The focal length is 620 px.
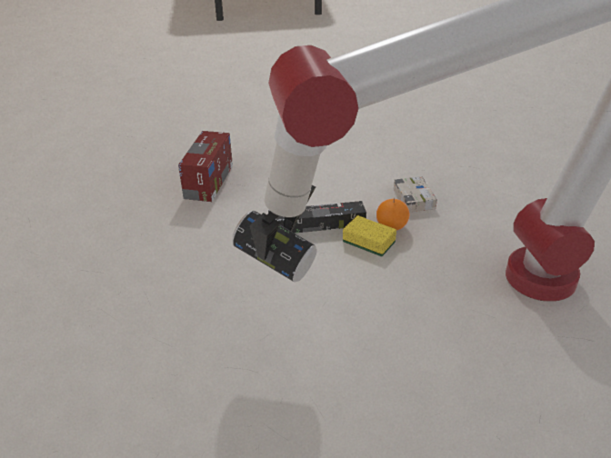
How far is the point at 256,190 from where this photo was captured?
1.403m

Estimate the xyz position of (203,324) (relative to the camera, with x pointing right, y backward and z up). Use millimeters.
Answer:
(-177, -1064, -166)

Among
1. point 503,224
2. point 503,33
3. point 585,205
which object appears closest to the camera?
point 503,33

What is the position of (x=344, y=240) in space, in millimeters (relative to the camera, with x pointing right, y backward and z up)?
(77, -1241, -23)

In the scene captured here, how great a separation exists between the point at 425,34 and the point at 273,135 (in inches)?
34.38

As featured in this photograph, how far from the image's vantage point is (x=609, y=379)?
3.162ft

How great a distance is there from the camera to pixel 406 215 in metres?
1.245

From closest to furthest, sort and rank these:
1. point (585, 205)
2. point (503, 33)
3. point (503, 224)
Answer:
point (503, 33)
point (585, 205)
point (503, 224)

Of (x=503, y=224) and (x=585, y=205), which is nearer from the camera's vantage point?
(x=585, y=205)

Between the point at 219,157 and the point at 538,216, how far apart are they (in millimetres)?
682

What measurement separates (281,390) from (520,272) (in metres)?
0.481

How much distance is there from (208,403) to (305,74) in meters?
0.512

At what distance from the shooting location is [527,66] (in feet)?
6.386

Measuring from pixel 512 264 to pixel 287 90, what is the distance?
23.86 inches

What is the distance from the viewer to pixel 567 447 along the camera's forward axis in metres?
0.869

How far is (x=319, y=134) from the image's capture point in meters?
0.759

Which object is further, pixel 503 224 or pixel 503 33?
pixel 503 224

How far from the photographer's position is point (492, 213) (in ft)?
4.331

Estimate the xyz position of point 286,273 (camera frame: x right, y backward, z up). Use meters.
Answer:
(-0.029, -0.943, -0.069)

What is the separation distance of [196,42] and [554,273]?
61.23 inches

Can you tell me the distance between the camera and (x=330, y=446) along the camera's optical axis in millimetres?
871

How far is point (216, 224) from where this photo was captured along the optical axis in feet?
4.258
